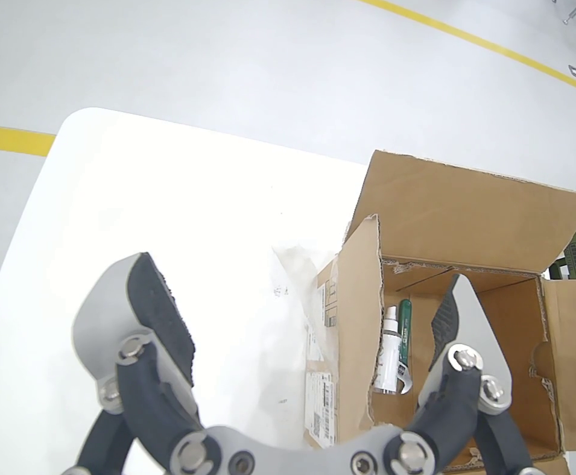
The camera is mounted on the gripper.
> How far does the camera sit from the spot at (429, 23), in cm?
189.3 cm
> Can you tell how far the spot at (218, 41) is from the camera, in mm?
1484 mm
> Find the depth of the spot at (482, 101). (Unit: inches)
67.8 in
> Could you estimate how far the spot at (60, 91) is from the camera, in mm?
1237 mm
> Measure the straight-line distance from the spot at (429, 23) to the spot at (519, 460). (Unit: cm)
251.1 cm
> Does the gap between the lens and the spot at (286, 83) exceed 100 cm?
Yep
